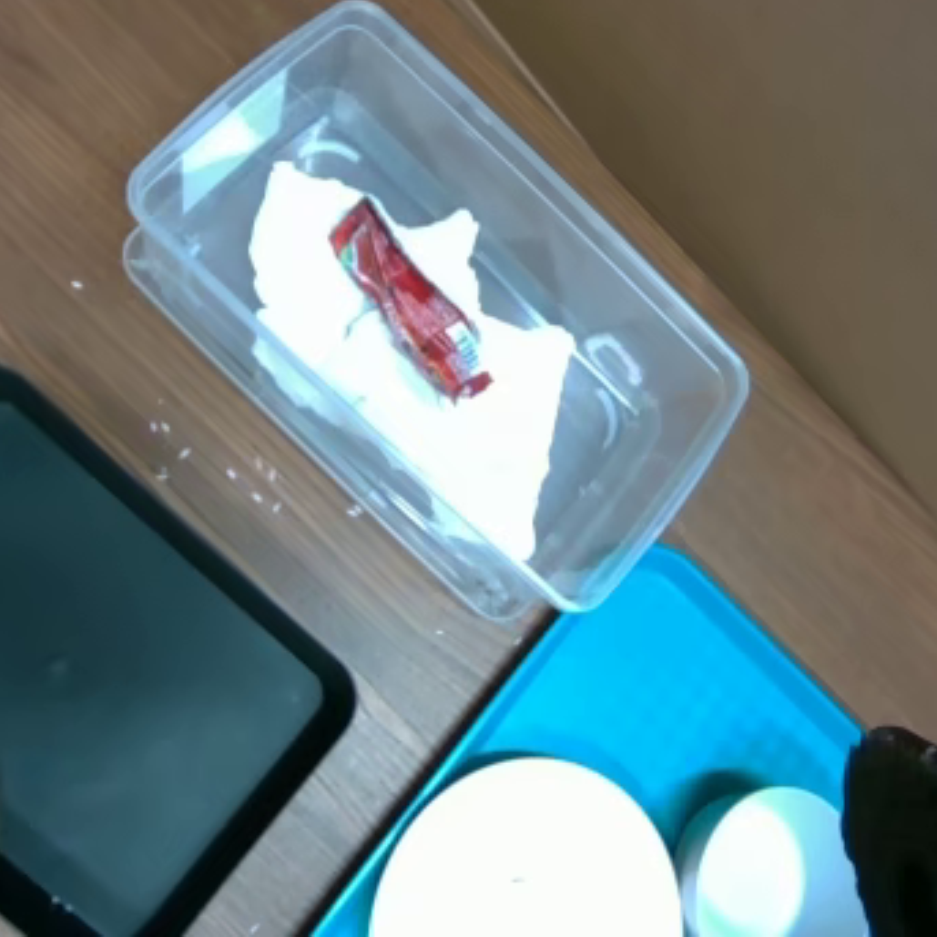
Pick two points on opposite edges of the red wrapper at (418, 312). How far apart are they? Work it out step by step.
Real size ≈ 13.4 cm
Opposite edges: (342, 220), (481, 389)
Apparent size = √((481 - 342)² + (389 - 220)²) = 219 px
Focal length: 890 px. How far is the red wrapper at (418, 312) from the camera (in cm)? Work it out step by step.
Depth = focal length × real size / apparent size = 890 × 13.4 / 219 = 54.5 cm
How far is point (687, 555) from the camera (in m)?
0.595
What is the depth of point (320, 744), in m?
0.493
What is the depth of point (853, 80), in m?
0.474
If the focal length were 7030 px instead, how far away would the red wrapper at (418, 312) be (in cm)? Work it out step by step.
Depth = focal length × real size / apparent size = 7030 × 13.4 / 219 = 430.1 cm
